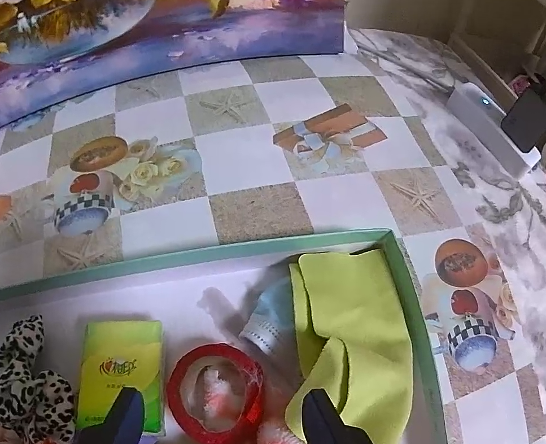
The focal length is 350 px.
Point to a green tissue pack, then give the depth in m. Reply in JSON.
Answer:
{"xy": [121, 374], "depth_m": 0.152}

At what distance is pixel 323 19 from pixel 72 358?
395mm

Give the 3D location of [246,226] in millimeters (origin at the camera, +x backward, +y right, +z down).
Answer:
(-241, -18, 3)

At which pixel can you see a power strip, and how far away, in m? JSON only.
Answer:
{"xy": [490, 131], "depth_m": 0.309}

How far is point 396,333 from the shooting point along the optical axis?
0.186 m

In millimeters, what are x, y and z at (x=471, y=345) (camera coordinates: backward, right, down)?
(-209, 146, 78)

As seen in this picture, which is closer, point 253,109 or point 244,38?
point 253,109

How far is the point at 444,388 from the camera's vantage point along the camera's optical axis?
0.193 metres

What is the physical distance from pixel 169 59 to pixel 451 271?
32.3 cm

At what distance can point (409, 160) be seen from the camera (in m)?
0.290

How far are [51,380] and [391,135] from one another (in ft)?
1.059

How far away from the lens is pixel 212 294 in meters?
0.209

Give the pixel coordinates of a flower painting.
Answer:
(78,18)

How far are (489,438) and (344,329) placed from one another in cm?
14.8

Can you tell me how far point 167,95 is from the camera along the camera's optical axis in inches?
12.20

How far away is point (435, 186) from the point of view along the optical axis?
278 millimetres

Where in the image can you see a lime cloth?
(355, 335)

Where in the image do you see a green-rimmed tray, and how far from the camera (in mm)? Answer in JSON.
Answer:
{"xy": [402, 272], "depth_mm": 204}

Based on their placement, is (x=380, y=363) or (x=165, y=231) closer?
(x=380, y=363)

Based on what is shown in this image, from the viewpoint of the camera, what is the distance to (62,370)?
174 millimetres

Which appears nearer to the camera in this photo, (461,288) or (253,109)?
(461,288)

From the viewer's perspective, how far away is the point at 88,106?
0.997 feet

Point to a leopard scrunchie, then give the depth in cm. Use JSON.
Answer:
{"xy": [27, 391], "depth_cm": 12.8}
